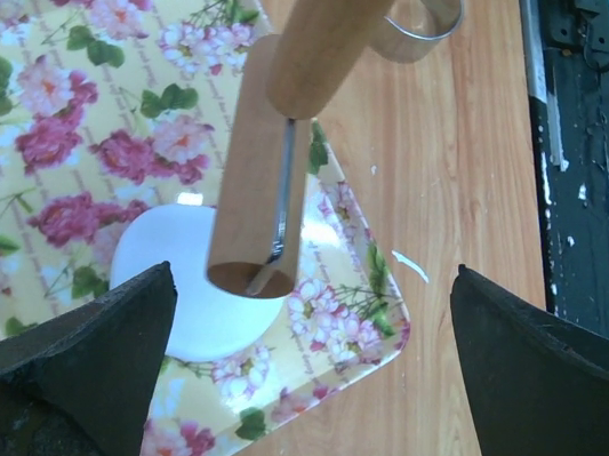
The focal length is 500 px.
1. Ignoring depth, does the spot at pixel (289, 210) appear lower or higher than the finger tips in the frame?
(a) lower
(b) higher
b
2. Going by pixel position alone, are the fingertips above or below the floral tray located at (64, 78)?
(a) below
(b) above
a
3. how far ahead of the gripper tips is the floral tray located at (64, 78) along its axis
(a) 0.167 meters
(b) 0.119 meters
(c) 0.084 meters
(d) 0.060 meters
a
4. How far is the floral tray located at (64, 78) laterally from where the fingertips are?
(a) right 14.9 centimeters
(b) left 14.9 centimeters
b
